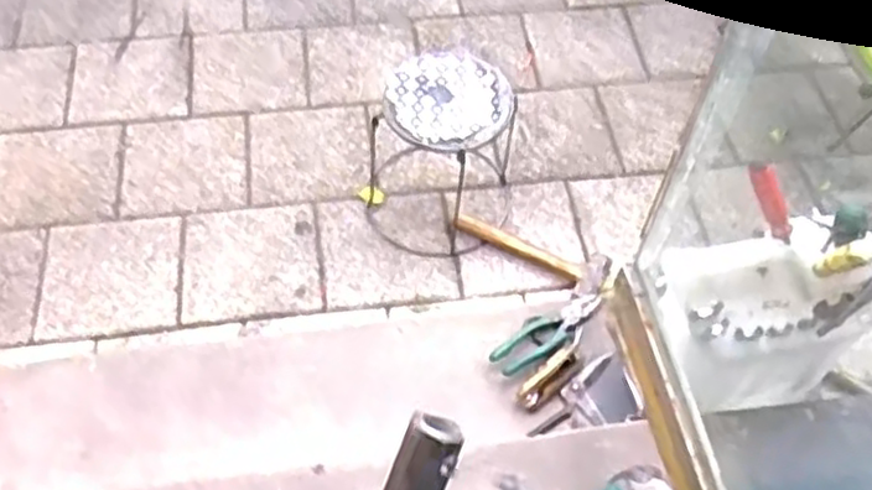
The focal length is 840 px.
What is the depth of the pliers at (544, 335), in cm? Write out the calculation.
Edges: (499, 369), (601, 298)
Physical span parallel to the image plane ≈ 18.5 cm
Span in the image = √((601 - 499)² + (369 - 298)²) = 124 px
Distance from the camera = focal length · physical span / span in the image = 840 · 18.5 / 124 = 125.3 cm
